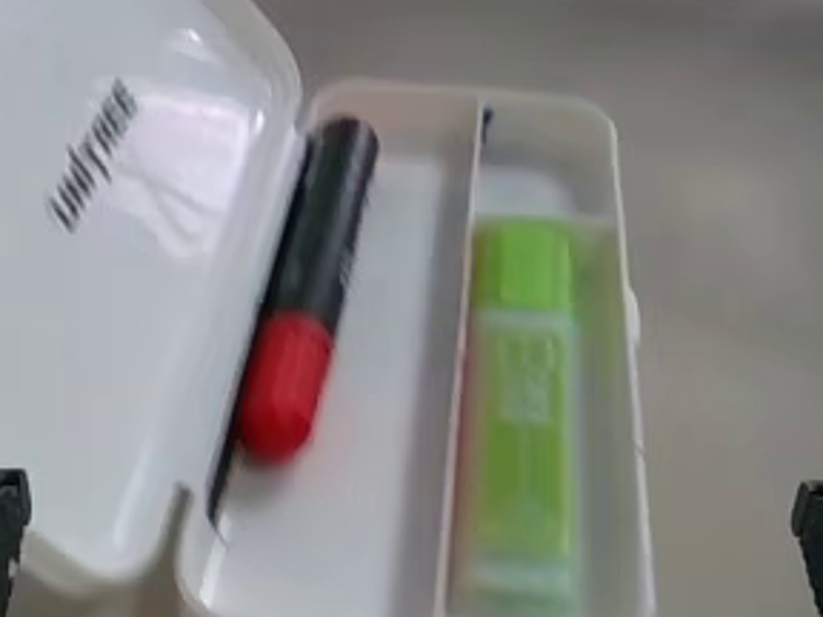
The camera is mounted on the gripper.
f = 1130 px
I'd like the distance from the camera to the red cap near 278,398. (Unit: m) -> Maybe 0.24 m.
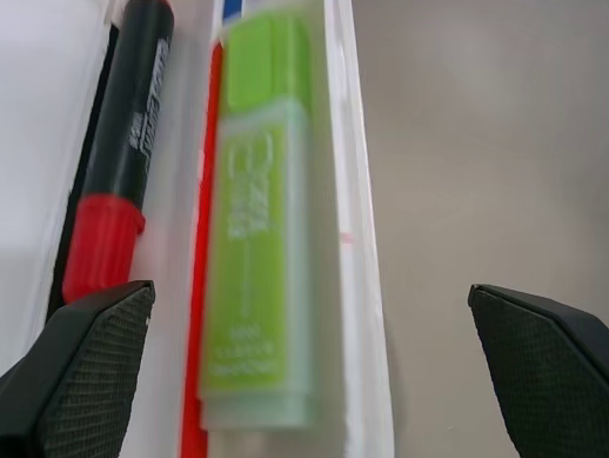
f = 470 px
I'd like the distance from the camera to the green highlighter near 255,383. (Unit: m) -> Maybe 0.10 m.
